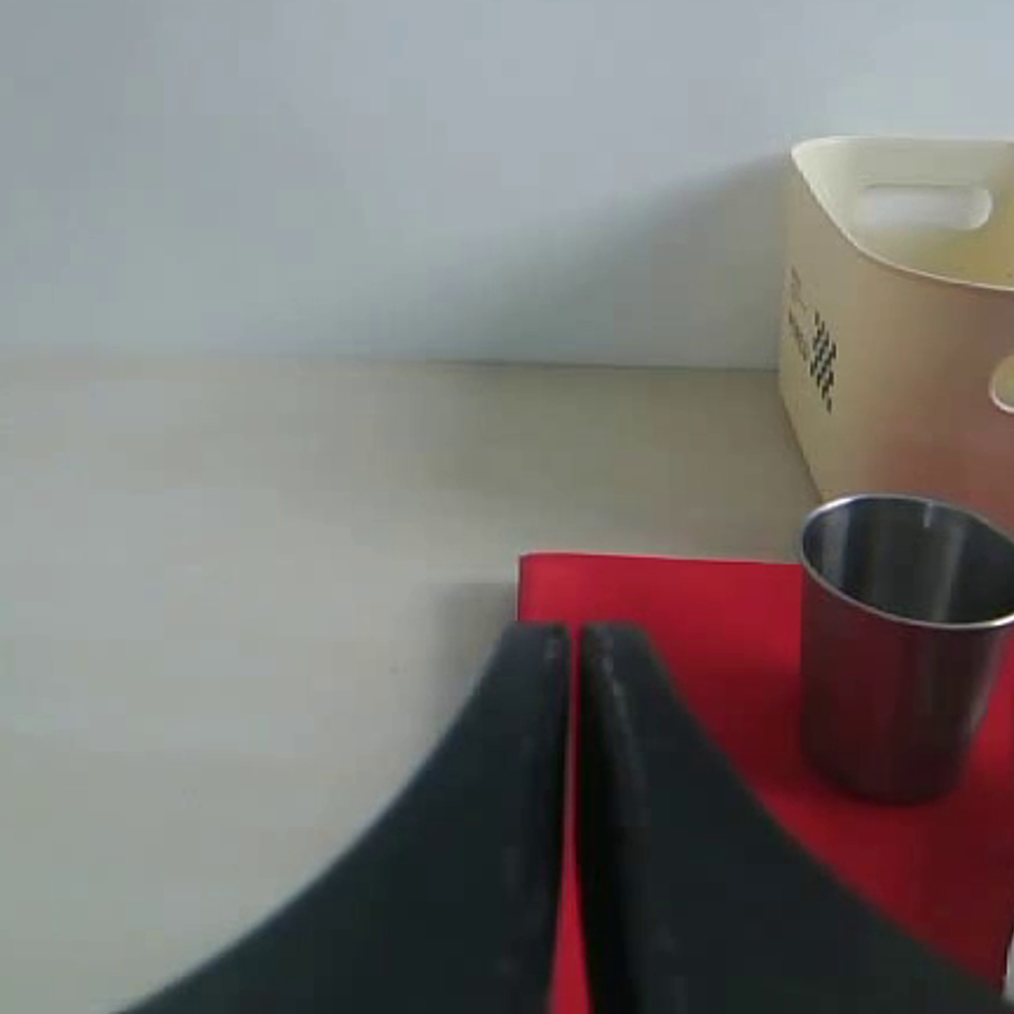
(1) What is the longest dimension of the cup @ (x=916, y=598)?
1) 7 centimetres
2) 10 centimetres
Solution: 2)
